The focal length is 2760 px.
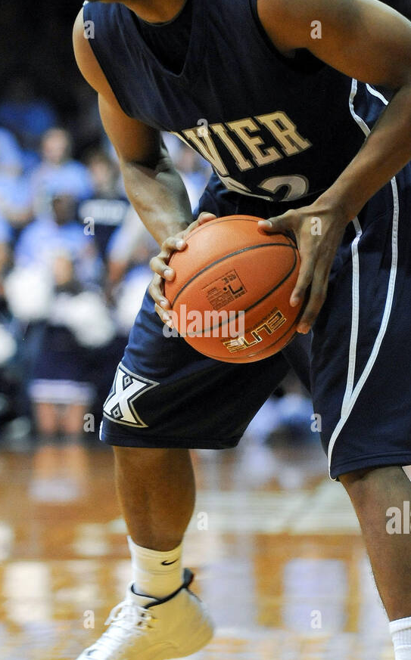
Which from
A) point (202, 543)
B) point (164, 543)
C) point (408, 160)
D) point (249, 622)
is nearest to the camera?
point (408, 160)

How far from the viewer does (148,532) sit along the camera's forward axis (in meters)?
5.94

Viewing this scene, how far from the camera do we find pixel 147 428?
18.7 ft

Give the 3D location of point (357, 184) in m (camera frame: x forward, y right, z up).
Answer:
(4.98, 0.27, 0.26)

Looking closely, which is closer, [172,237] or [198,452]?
[172,237]

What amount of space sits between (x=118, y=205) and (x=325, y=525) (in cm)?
848

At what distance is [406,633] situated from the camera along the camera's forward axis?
501cm

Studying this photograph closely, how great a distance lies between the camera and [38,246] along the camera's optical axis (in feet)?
64.2

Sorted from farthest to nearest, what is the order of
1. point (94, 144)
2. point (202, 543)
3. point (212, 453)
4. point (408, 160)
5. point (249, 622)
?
point (94, 144), point (212, 453), point (202, 543), point (249, 622), point (408, 160)

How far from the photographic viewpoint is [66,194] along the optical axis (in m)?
20.1

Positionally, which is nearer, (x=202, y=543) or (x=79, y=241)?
(x=202, y=543)

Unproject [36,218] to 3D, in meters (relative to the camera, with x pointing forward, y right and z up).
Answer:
(20.29, -1.24, 0.82)

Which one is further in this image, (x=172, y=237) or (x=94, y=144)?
(x=94, y=144)

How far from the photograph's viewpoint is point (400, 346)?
202 inches

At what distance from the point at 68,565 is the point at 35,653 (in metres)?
2.52

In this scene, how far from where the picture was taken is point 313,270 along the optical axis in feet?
16.5

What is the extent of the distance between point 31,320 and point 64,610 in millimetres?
11096

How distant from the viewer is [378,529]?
5.02 metres

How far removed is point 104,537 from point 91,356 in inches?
324

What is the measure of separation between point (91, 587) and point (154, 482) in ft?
9.46

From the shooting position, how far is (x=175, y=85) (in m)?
5.28

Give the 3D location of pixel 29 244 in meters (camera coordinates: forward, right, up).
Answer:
(19.69, -1.25, 0.61)

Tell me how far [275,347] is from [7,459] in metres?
11.5
